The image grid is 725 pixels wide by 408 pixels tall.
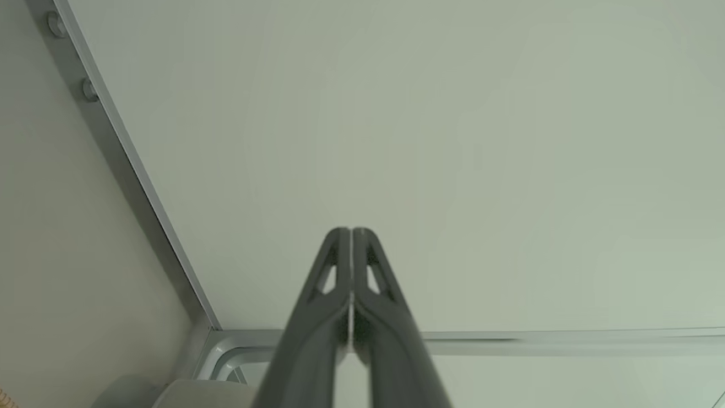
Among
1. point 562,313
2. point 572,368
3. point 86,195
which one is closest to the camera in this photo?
point 86,195

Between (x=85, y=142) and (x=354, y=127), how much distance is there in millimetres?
431

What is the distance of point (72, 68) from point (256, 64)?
31.6 cm

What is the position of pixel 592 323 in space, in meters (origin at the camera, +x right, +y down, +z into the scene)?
(0.431, 0.225, 0.779)

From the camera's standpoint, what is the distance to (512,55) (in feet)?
1.679

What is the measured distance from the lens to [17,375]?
480 millimetres

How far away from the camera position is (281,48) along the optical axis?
20.82 inches

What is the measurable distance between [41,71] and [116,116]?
0.112m

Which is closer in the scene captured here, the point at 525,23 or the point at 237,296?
the point at 525,23

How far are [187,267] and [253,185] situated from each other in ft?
0.828

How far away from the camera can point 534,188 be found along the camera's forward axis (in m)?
0.617

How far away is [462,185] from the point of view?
0.625 metres

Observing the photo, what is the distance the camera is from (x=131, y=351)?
0.698 meters

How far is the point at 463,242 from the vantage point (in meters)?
0.690

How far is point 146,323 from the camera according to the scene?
74.6 cm

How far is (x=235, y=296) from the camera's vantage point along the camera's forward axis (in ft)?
2.641

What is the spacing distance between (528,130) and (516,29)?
5.29 inches

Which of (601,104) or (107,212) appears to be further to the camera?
(107,212)

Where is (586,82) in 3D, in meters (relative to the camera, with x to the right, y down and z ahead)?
(0.277, -0.151, 0.523)

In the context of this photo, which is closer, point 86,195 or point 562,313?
point 86,195

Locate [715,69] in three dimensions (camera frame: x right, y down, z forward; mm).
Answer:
(421, -160, 500)

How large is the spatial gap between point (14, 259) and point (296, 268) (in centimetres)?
42.1

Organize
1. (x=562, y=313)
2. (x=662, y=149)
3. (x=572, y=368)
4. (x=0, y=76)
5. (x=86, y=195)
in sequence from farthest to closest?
(x=572, y=368), (x=562, y=313), (x=86, y=195), (x=662, y=149), (x=0, y=76)
